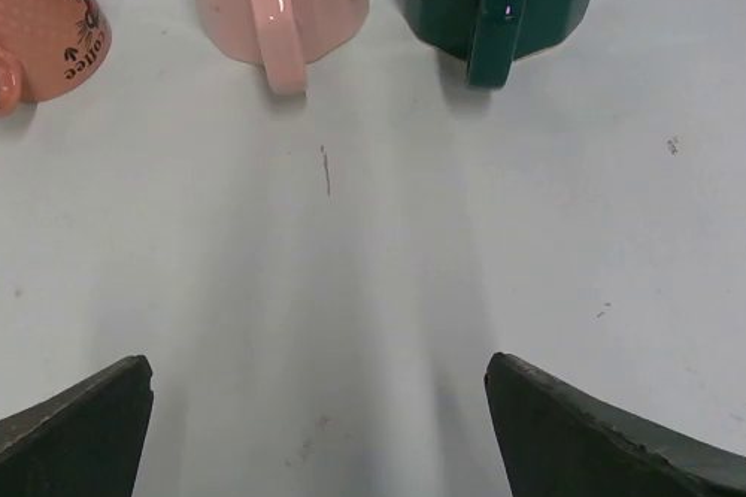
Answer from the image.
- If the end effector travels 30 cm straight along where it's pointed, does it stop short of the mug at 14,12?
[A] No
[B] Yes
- A
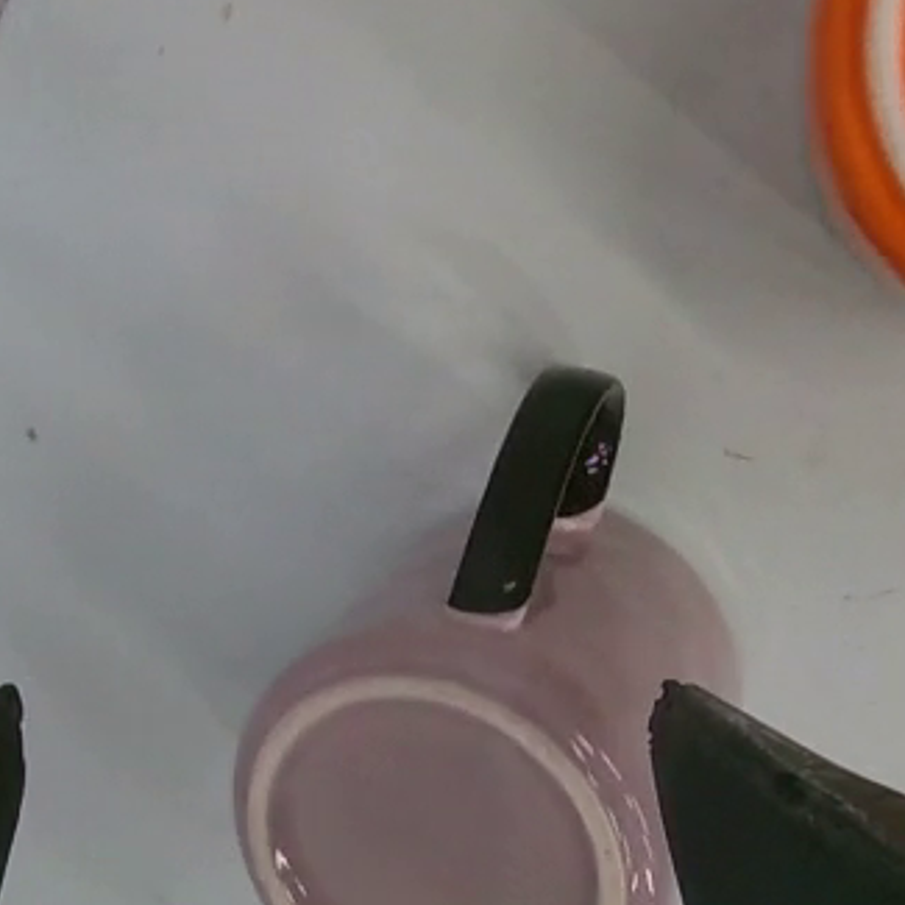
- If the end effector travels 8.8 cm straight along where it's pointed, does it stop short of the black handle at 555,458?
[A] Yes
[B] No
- B
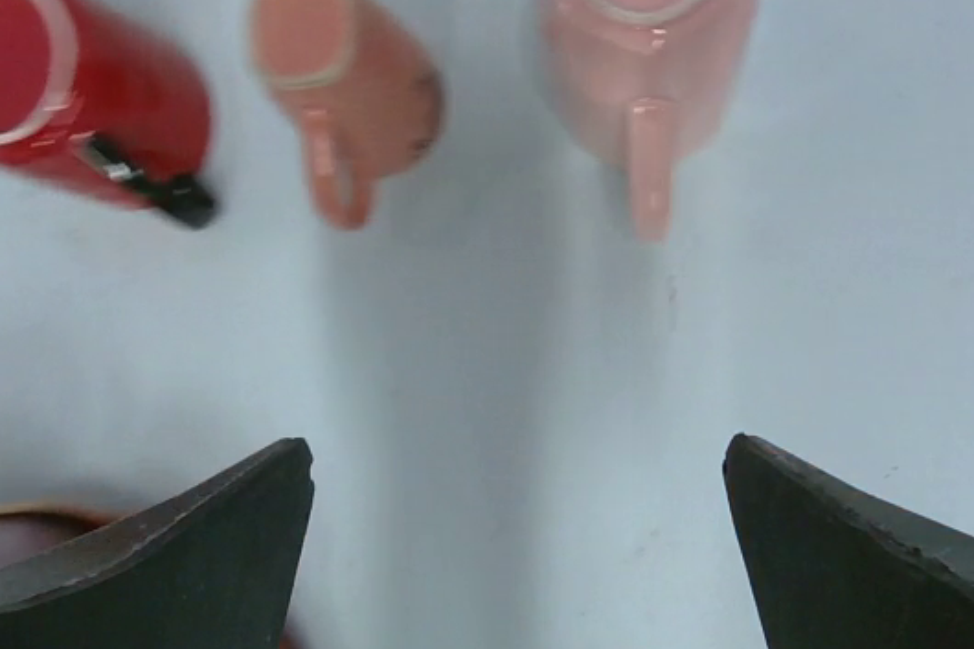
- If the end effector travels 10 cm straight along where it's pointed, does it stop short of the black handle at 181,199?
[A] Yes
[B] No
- A
